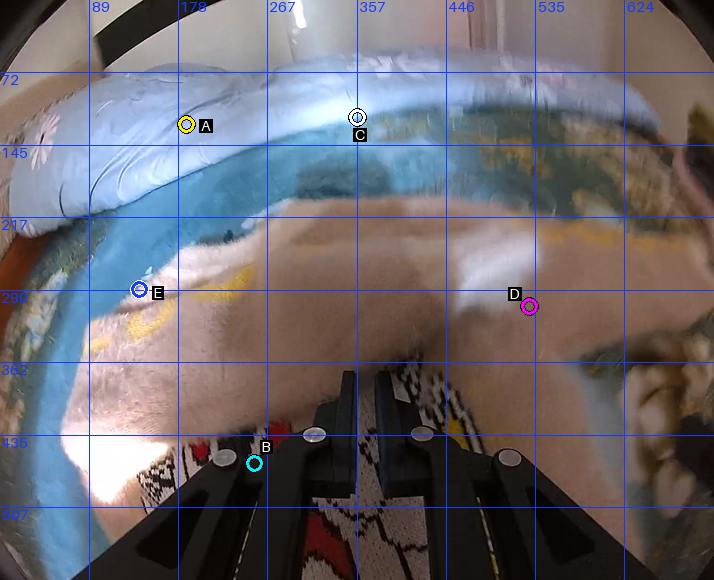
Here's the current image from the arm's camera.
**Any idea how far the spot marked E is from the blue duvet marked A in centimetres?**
About 39.9 centimeters

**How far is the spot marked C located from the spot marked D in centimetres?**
About 39.0 centimeters

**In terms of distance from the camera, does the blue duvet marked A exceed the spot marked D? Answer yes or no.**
Yes

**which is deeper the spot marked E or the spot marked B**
The spot marked E

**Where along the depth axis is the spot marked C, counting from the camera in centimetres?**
About 39.1 centimeters

